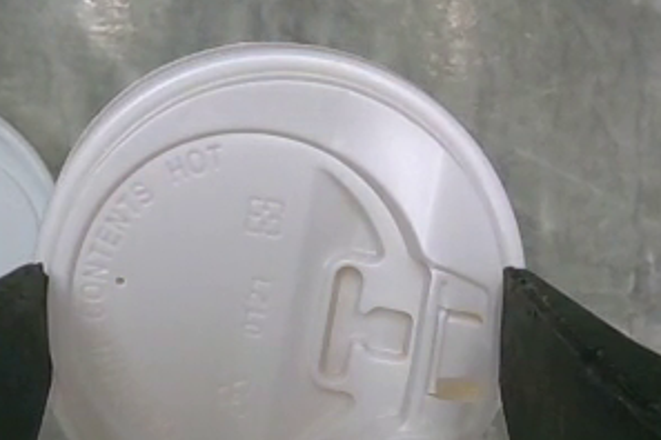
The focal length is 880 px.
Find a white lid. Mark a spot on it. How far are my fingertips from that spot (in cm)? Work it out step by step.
Where the fingertips would meet: pixel (272, 290), depth ≈ 14.9 cm
White lid: pixel (279, 241), depth ≈ 14.1 cm
Forward = object depth − fingertip depth = 14.1 − 14.9 = -0.8 cm
Right of the fingertips ≈ 0.1 cm
Down from the fingertips ≈ -0.9 cm
Distance = √(forward² + right² + down²) = √((-0.8)² + 0.1² + (-0.9)²) = 1.2 cm
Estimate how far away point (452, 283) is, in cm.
14.3
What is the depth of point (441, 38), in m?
0.266
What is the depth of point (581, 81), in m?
0.266
